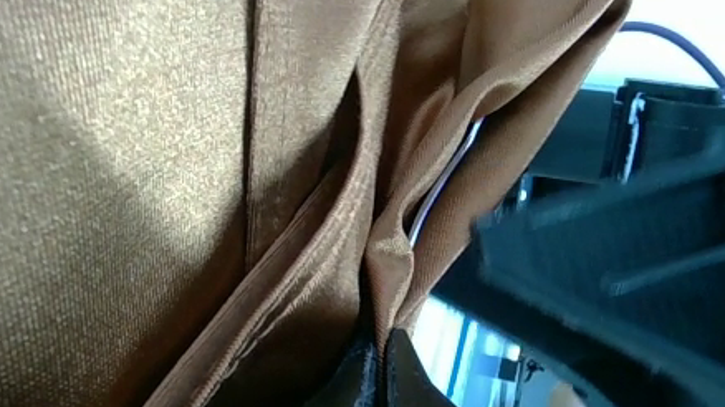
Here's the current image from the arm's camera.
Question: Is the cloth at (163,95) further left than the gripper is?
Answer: yes

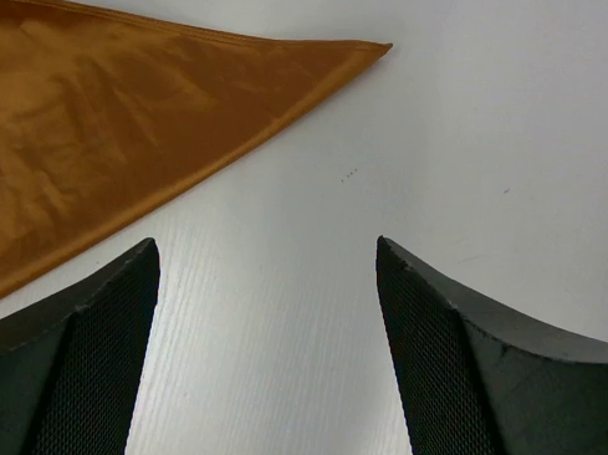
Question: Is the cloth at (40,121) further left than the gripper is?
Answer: yes

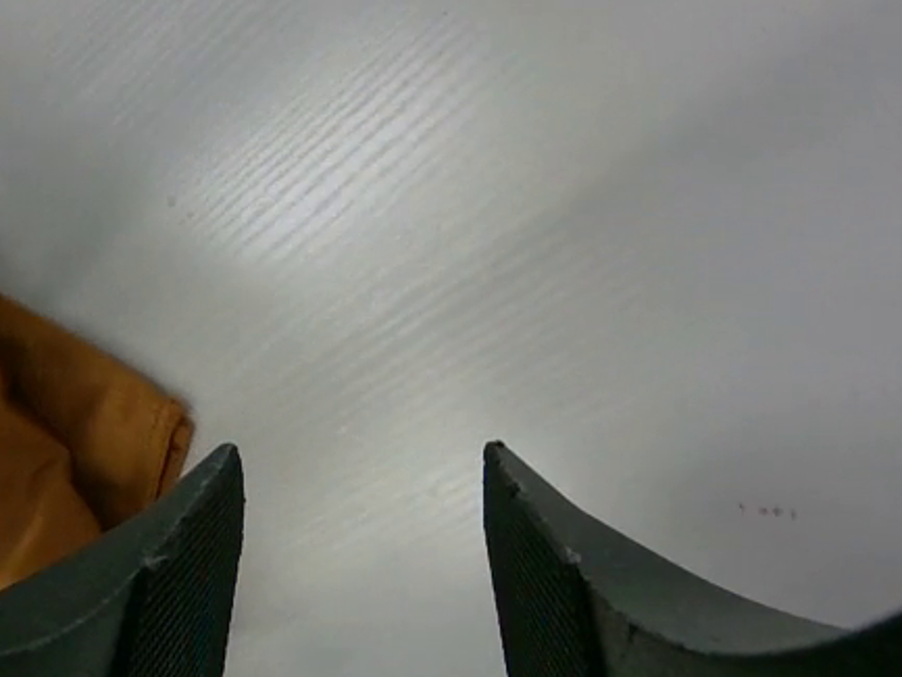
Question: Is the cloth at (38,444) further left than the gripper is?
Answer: yes

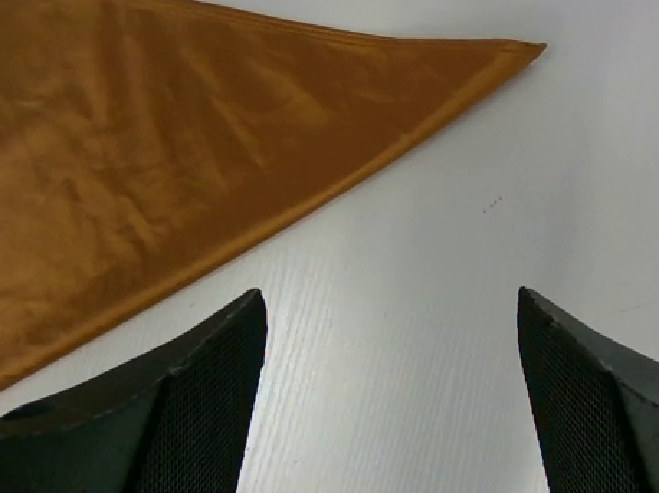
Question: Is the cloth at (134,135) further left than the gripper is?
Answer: yes

